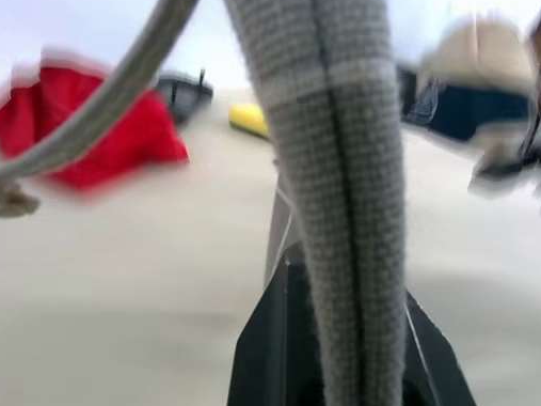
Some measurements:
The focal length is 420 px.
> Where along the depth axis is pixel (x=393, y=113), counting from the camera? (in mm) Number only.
53
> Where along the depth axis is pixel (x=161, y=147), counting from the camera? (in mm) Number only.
462
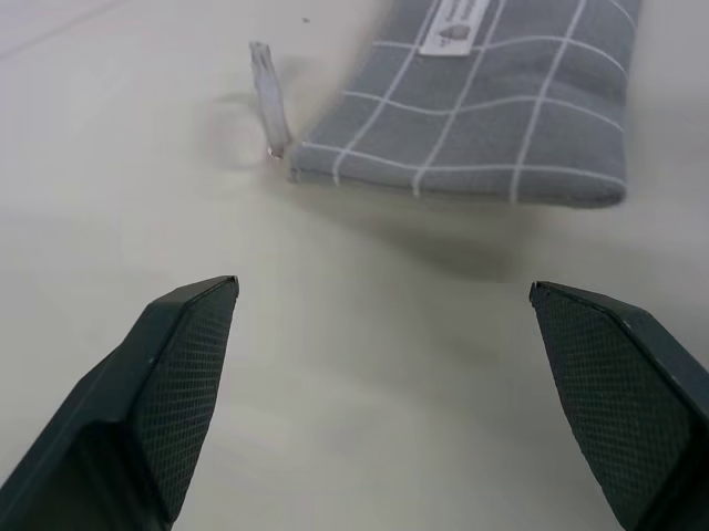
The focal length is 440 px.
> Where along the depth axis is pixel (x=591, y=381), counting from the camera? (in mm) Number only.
78
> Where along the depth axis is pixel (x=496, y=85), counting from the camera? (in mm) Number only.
184
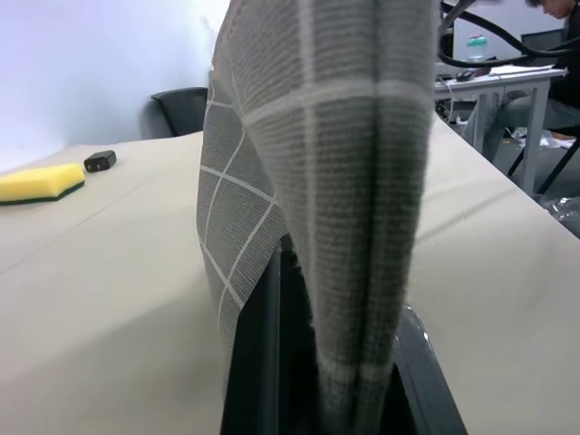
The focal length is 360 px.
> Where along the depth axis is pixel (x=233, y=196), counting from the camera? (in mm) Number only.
115
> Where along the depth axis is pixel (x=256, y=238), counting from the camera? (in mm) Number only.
102
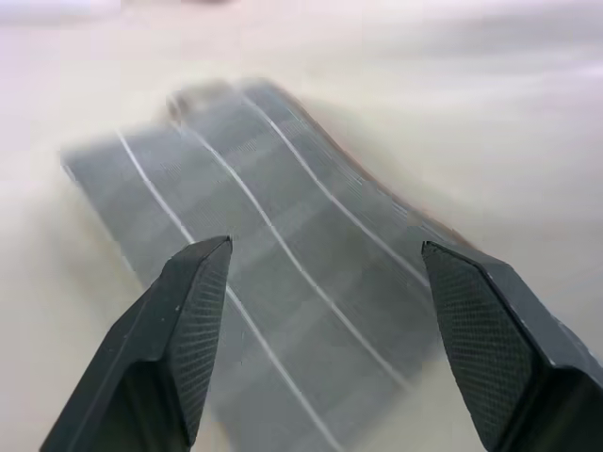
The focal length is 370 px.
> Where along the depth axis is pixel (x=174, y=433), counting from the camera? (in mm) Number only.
65
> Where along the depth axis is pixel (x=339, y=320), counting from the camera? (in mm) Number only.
184
